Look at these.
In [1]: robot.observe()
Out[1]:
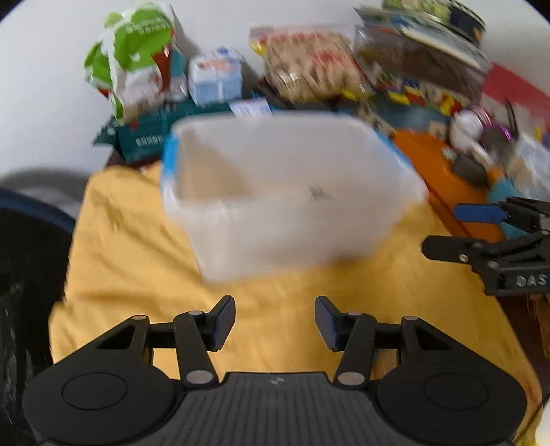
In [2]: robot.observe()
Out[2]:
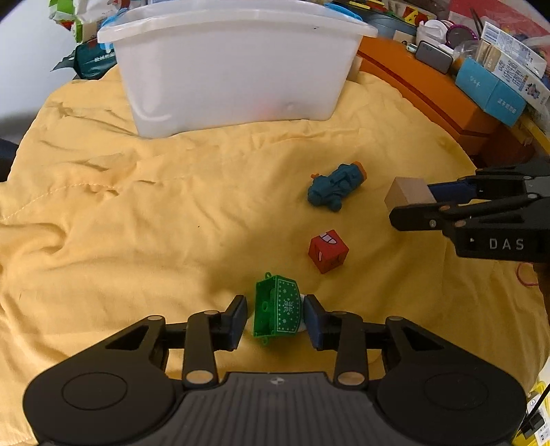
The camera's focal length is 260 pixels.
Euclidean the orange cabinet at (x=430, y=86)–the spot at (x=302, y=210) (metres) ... 0.340
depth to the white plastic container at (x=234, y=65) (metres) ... 0.196
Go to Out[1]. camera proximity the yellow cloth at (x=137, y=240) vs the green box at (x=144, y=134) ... yellow cloth
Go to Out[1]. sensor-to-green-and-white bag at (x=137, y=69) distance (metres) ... 0.363
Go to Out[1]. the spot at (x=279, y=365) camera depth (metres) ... 0.247
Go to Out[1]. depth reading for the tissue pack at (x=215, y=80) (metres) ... 0.437
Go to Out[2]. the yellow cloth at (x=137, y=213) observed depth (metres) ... 0.184
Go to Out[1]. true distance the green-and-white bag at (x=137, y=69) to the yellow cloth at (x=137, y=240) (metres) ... 0.352
